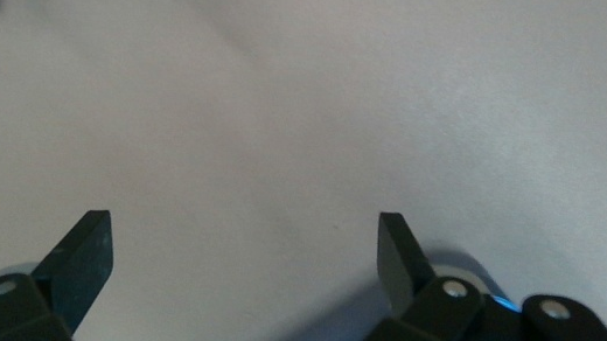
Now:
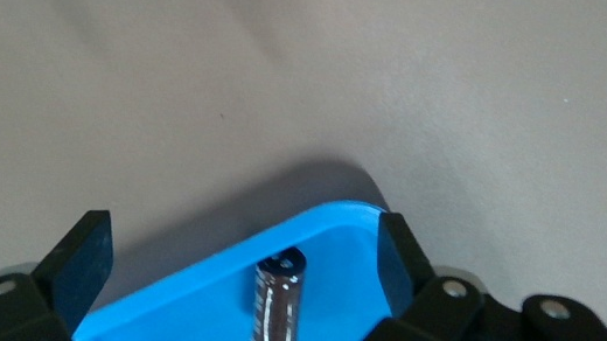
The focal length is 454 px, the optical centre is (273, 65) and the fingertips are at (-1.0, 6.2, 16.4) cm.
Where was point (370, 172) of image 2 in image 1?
[475, 255]
